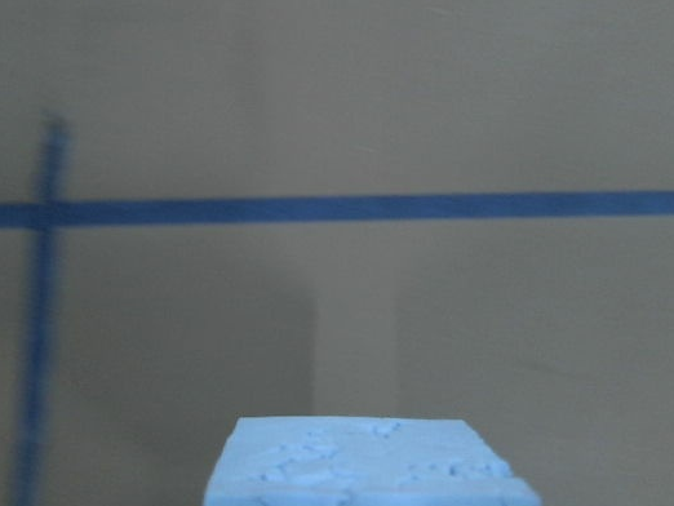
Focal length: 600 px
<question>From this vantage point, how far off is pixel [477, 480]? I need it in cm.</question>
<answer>15.1 centimeters</answer>
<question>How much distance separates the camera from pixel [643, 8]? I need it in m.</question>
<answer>0.249 meters</answer>
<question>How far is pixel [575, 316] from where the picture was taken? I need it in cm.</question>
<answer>24.3 centimeters</answer>
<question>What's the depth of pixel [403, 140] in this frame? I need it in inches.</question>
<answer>9.4 inches</answer>
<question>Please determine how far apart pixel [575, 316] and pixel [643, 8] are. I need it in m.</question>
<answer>0.129 meters</answer>
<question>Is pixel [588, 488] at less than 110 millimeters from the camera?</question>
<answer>no</answer>
